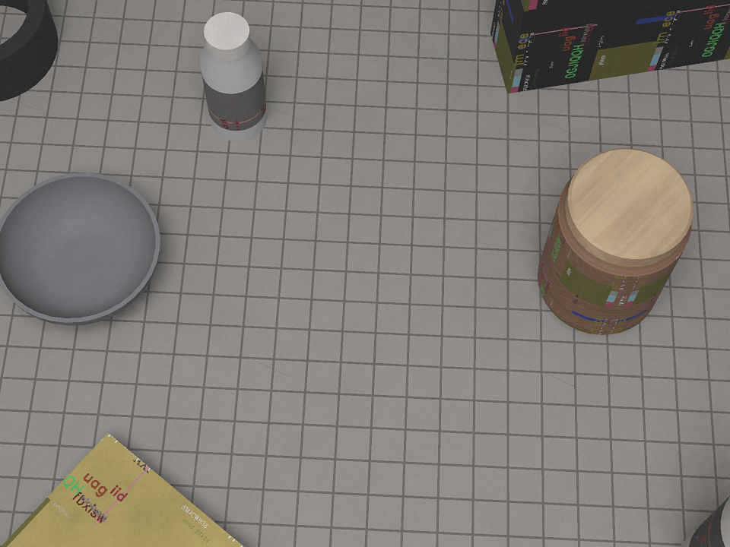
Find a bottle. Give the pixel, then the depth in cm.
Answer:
[233, 78], 87.6 cm

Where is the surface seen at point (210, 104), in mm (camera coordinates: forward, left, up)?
(917, 109, 119)

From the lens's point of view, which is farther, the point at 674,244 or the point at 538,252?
the point at 538,252

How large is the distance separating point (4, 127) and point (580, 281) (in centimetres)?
43.3

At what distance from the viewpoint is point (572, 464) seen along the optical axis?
2.786 ft

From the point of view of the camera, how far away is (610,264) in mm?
794

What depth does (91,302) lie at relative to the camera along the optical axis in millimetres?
888

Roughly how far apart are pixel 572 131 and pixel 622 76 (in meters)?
0.06

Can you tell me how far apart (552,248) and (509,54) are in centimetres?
17.4

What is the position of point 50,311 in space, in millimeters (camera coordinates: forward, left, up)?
(875, 211, -26)

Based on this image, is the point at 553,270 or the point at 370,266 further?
the point at 370,266

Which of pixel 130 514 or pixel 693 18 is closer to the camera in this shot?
pixel 130 514

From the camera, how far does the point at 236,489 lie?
83.9 cm

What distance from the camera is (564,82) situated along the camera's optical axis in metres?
0.97

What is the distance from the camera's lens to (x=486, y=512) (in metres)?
0.83

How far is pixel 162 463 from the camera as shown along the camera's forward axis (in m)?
0.85

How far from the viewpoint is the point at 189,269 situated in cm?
90.4

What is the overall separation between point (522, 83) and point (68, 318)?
0.37 meters
